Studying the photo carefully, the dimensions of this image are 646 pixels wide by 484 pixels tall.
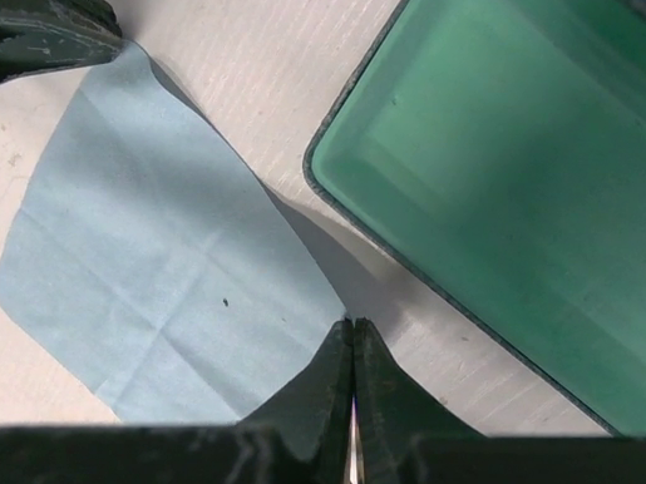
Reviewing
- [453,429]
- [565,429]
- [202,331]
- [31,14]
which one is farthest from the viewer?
[202,331]

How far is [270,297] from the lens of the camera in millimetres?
182

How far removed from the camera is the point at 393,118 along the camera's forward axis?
0.147 metres

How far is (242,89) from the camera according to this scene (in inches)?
6.41

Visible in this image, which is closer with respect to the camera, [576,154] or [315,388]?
[315,388]

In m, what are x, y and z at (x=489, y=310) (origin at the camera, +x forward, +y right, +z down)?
(0.145, 0.046, 0.019)

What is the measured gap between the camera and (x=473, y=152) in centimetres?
14.1

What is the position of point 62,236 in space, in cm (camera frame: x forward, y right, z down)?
(21.1, -9.8, -0.2)

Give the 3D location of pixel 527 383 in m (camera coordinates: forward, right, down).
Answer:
(0.155, 0.061, 0.042)

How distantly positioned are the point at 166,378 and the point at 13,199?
9.0cm

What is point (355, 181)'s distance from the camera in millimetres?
148

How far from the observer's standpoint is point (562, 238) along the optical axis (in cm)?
13.8

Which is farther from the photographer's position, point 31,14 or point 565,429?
point 565,429

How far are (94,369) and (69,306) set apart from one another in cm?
2.9

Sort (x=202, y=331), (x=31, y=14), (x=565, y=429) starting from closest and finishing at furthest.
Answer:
(x=31, y=14)
(x=565, y=429)
(x=202, y=331)

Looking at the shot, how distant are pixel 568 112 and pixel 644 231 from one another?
1.39 inches

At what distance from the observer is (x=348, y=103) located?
138 mm

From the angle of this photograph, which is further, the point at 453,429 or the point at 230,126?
the point at 230,126

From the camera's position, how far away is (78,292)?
217 mm

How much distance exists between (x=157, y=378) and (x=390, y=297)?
10.6 cm

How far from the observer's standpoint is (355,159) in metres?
0.150

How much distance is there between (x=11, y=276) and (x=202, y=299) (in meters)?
0.094
